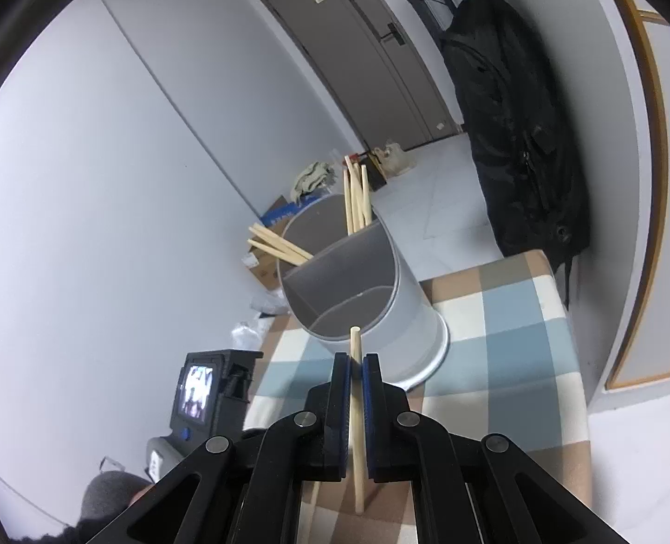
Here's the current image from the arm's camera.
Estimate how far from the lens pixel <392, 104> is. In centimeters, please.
approx. 210.5 centimeters
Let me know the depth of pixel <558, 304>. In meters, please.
approx. 0.223 meters
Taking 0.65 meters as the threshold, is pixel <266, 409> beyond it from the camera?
nope
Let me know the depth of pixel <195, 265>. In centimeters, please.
approx. 113.7 centimeters
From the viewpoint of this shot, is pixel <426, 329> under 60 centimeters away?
yep
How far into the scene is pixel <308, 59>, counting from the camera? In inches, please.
approx. 78.3 inches
